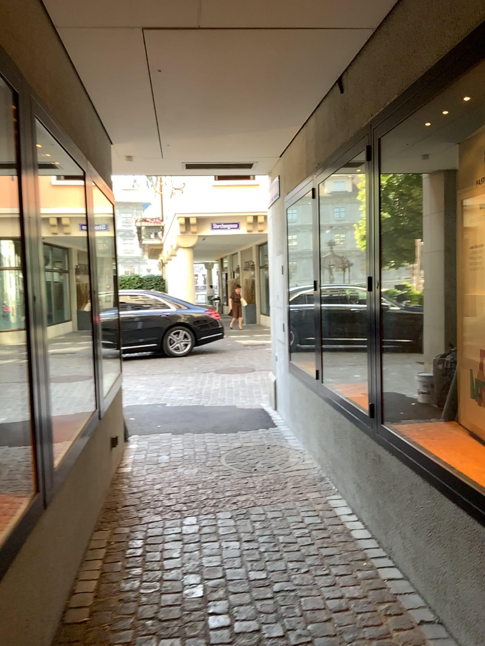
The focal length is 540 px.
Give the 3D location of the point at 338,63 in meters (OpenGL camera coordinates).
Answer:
(0.52, 1.41, -2.95)

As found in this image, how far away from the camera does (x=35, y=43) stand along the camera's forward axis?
2.13 metres

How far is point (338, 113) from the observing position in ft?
10.7

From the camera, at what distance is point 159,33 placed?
8.39ft

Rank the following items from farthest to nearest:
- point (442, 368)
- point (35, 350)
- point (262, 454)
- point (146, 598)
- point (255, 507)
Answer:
point (262, 454) > point (255, 507) > point (442, 368) > point (146, 598) > point (35, 350)

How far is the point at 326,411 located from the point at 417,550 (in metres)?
1.47

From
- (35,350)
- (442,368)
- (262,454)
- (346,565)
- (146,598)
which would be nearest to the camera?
(35,350)

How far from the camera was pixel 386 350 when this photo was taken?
2.83 m

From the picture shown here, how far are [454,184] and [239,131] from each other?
6.41ft

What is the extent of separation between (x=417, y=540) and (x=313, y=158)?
2567mm

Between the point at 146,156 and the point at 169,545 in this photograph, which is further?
the point at 146,156

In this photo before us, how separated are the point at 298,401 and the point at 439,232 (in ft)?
6.86

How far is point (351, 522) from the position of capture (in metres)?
3.09

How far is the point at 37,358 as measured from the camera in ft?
6.72

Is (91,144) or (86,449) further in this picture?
(91,144)

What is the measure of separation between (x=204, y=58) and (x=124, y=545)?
8.63ft

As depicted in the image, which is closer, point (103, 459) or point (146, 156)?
point (103, 459)

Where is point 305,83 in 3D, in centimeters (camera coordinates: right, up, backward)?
(37, 142, -322)

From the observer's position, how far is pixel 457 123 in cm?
259

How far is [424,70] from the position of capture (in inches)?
82.9

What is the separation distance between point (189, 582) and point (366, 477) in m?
1.11

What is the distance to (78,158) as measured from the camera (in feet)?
10.3

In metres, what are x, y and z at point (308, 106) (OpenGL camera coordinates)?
(0.43, 1.44, -3.60)
